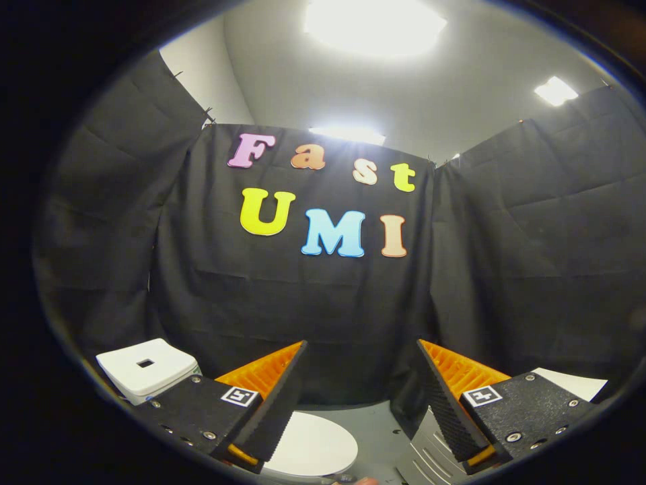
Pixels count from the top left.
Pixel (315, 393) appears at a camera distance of 42 in.
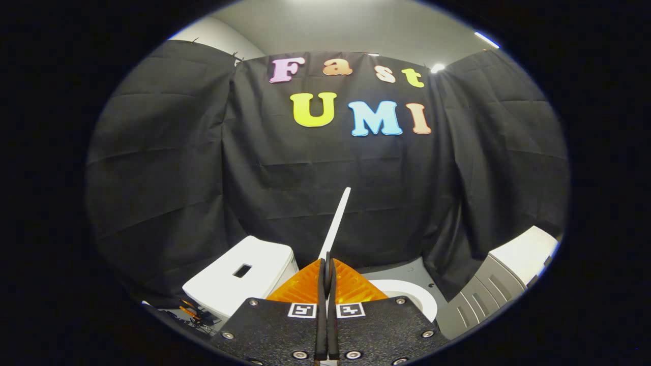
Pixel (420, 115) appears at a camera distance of 41 in.
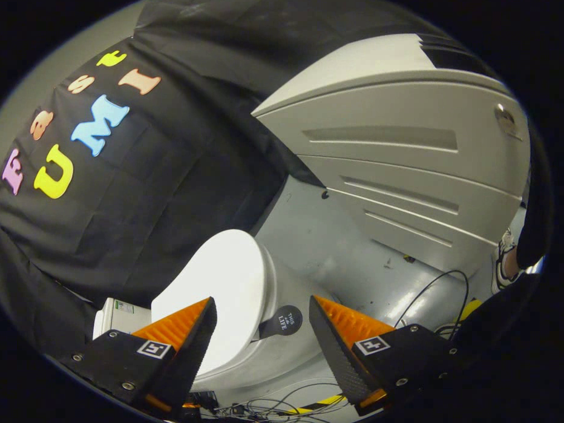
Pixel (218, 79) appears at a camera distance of 32 in.
